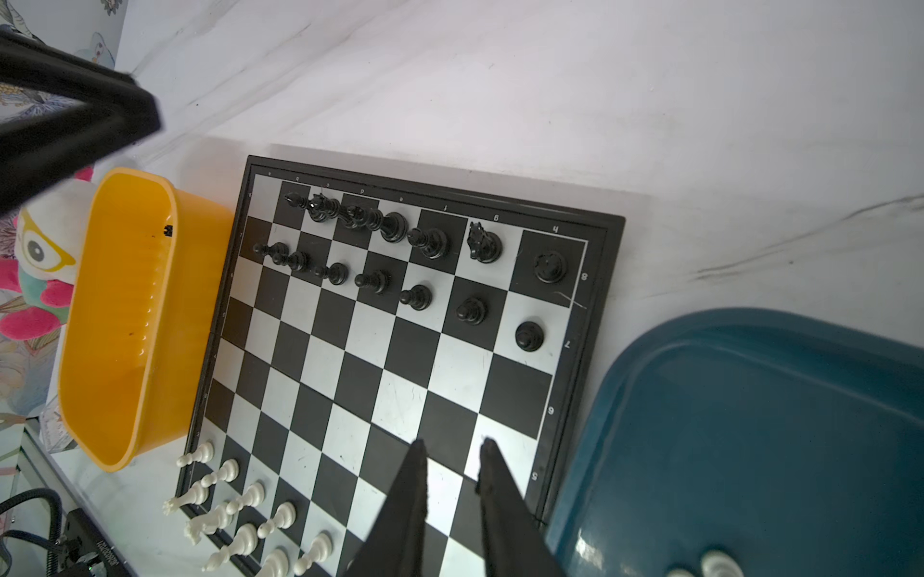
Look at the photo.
If you push the white pawn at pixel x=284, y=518 sideways from its right side, as seen from the camera, does it move toward the gripper or away from the gripper? Format: JSON
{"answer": "away from the gripper"}

Suppose the white pawn were carried across to the other side of the gripper. Would the gripper then be to the right of it, as the camera sees it? Format: JSON
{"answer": "no"}

